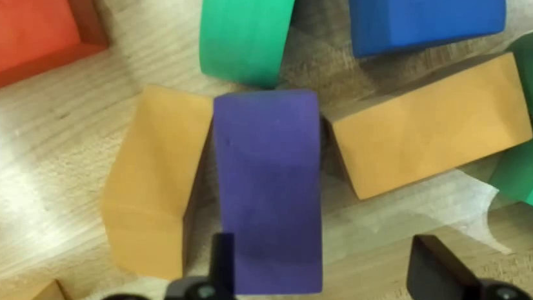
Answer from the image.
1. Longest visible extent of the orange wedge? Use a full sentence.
In real life, the orange wedge is about 3.9 inches long.
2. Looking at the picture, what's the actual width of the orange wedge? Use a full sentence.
The orange wedge is approximately 1.5 inches in width.
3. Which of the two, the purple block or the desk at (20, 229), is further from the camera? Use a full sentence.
Between the desk and the purple block, the one that lies farther from the camera is the desk.
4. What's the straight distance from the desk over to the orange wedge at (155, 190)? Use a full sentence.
The straight-line distance between the desk and the orange wedge is 4.1 inches.
